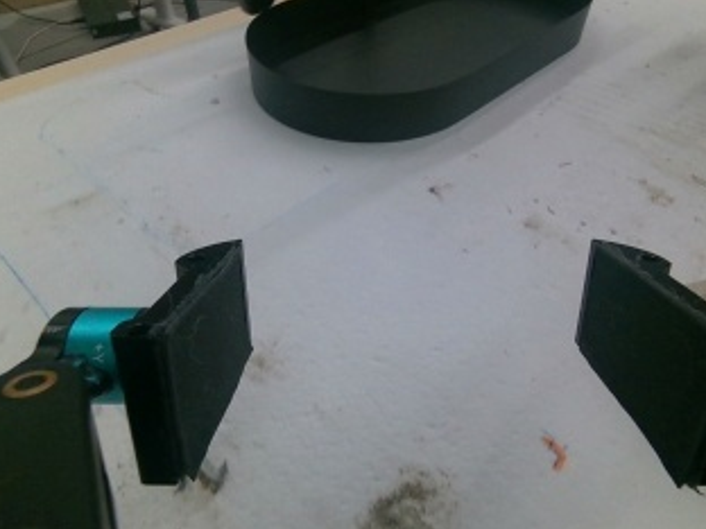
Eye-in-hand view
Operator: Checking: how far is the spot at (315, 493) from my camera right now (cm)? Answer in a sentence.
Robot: The spot at (315, 493) sits 15.0 centimetres from the camera.
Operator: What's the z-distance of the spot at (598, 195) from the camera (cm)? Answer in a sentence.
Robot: From the lens, the spot at (598, 195) is about 24.9 centimetres away.
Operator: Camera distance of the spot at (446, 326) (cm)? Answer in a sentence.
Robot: From the viewpoint of this photo, the spot at (446, 326) is 19.3 centimetres away.
